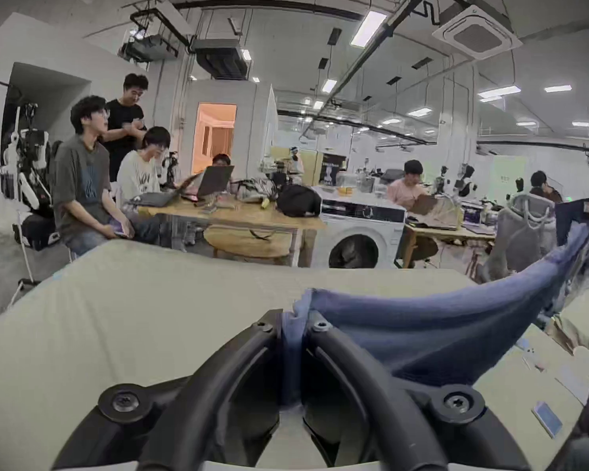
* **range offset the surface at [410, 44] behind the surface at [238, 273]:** 11.6 ft
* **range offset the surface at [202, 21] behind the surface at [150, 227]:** 7.8 ft
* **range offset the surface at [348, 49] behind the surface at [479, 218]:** 12.7 ft
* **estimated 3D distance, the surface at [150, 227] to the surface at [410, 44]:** 25.3 ft
